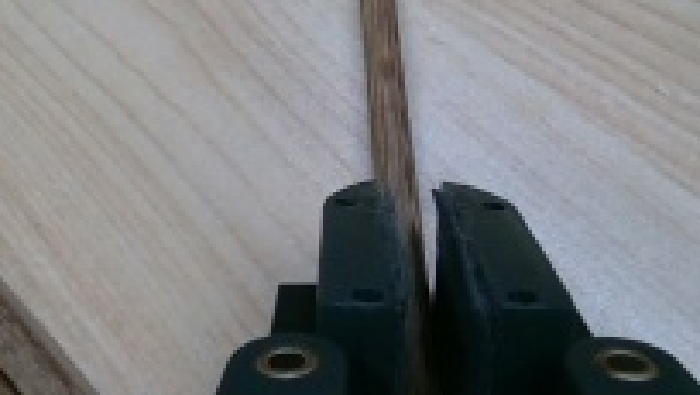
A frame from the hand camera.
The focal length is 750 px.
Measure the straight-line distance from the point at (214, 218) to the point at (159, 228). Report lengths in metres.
Approximately 0.009 m.
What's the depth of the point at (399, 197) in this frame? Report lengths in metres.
Approximately 0.112 m.
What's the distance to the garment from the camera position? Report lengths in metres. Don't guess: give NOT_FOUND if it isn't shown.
NOT_FOUND
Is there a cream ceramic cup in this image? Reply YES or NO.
NO.
